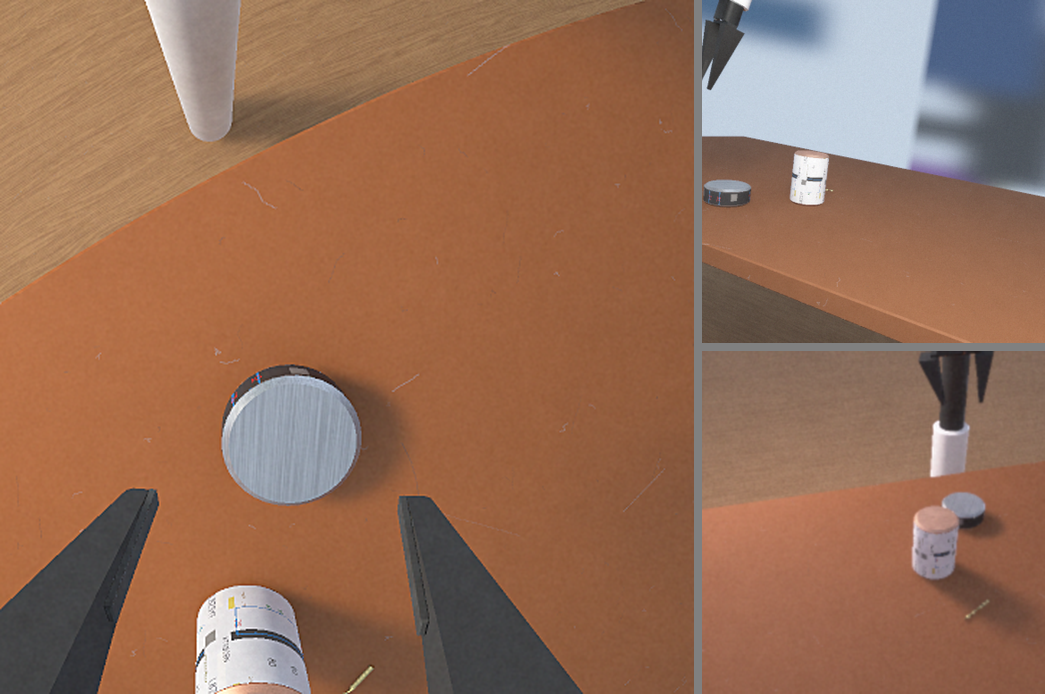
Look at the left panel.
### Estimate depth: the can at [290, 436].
The can at [290, 436] sits about 0.325m away.

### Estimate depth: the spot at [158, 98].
The spot at [158, 98] sits about 1.025m away.

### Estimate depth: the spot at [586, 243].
The spot at [586, 243] sits about 0.381m away.

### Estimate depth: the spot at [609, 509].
The spot at [609, 509] sits about 0.440m away.

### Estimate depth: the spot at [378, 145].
The spot at [378, 145] sits about 0.335m away.

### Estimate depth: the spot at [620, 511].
The spot at [620, 511] sits about 0.444m away.

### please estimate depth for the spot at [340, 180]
About 0.335m.

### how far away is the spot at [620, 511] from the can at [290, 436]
roughly 0.317m

